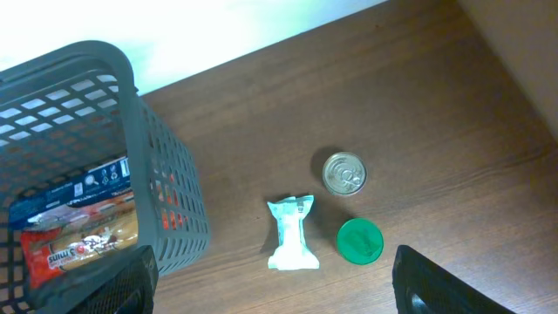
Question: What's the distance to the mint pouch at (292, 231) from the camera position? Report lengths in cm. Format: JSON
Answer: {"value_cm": 46.3}

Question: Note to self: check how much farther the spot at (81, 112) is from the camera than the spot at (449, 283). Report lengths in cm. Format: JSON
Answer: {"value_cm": 34.3}

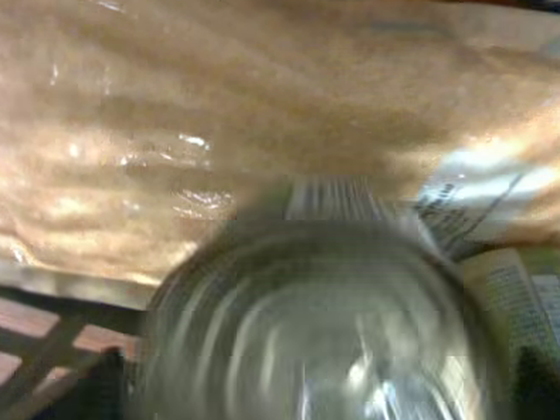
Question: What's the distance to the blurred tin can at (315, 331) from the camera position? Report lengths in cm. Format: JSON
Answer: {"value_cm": 7.5}

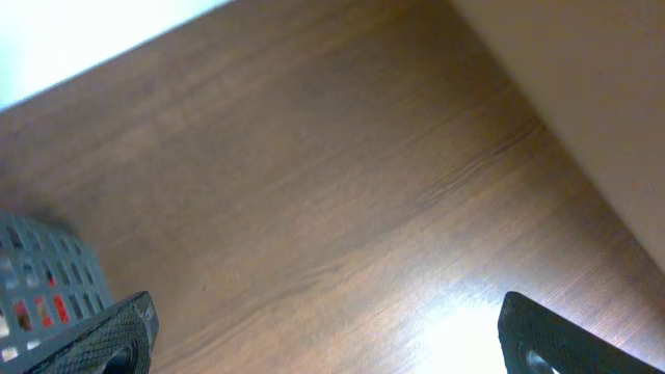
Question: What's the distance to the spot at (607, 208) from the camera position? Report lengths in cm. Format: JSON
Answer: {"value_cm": 47.9}

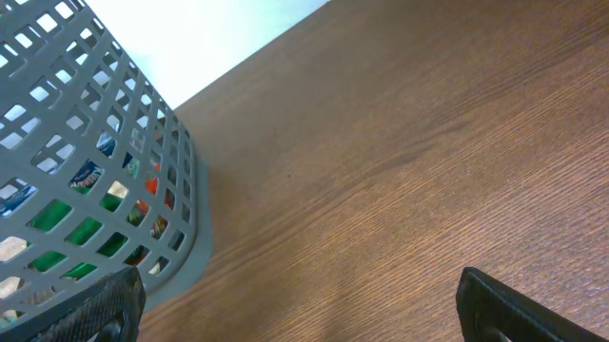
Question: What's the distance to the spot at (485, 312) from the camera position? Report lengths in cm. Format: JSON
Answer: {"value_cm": 8.0}

